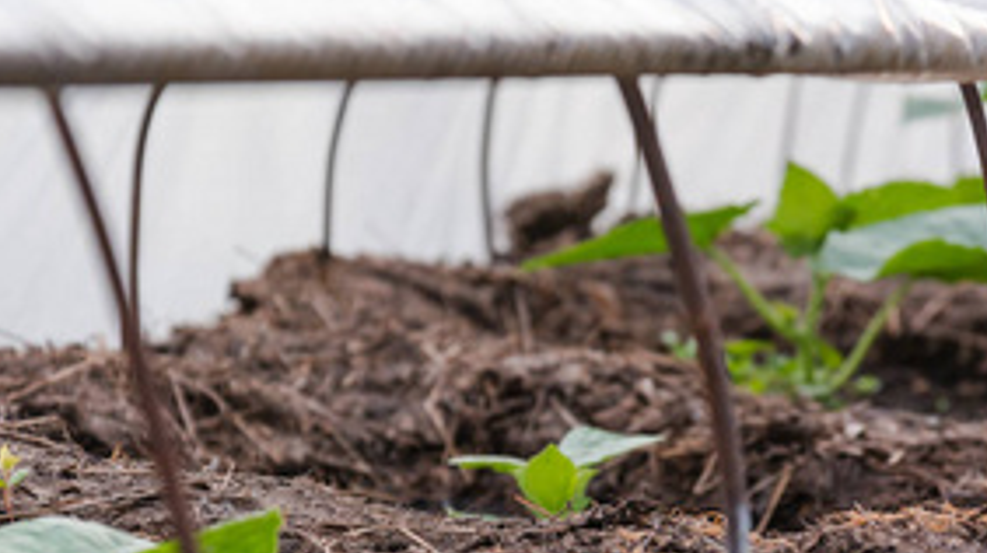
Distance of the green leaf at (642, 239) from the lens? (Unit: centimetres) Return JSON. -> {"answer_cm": 127.5}
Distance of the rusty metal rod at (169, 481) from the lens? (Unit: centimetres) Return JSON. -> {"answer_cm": 68.8}
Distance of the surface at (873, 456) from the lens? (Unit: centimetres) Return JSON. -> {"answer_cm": 115.3}
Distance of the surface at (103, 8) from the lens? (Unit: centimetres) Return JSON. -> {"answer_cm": 64.0}
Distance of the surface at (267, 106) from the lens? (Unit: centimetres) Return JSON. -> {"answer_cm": 166.7}
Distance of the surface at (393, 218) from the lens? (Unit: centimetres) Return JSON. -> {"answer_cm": 177.9}
